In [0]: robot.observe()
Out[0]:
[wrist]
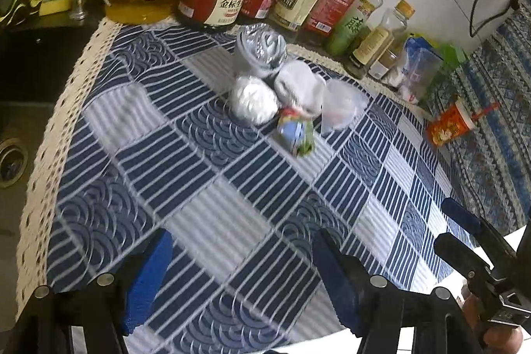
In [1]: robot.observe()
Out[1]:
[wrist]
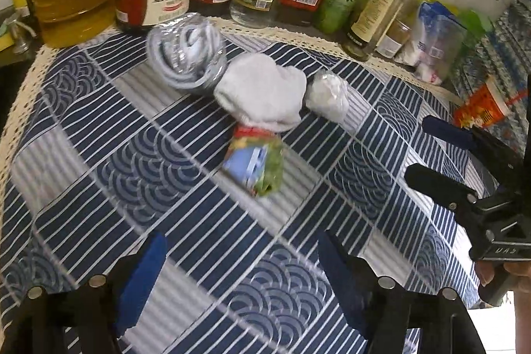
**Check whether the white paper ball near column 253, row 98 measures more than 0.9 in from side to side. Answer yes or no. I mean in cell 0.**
Yes.

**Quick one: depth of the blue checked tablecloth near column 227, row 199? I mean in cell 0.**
It's roughly 9 in from the lens.

